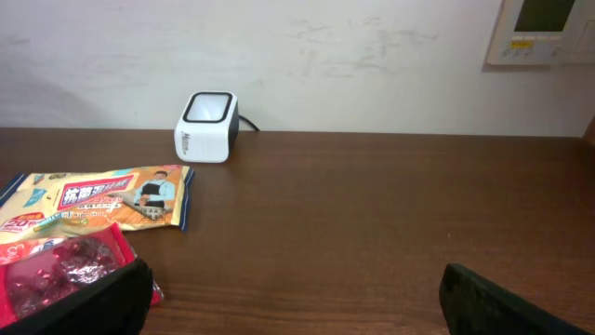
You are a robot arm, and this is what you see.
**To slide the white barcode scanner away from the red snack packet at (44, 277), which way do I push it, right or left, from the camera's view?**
right

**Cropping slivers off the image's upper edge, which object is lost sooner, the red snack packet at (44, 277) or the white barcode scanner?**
the white barcode scanner

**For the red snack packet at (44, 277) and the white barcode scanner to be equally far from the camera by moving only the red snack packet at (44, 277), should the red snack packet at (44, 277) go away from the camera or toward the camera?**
away from the camera

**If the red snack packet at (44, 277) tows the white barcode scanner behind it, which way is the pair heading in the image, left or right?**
left

